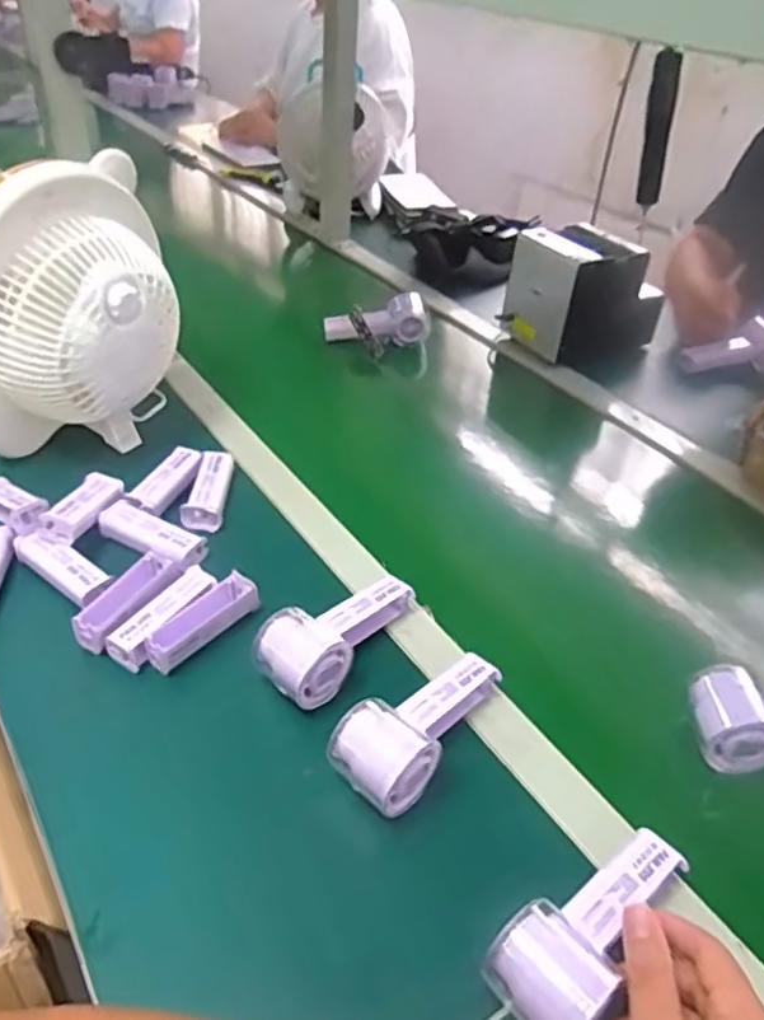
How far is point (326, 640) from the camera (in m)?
0.60
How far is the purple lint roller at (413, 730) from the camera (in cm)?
55.7
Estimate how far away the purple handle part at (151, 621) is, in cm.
64.8
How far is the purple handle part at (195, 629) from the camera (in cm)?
63.2
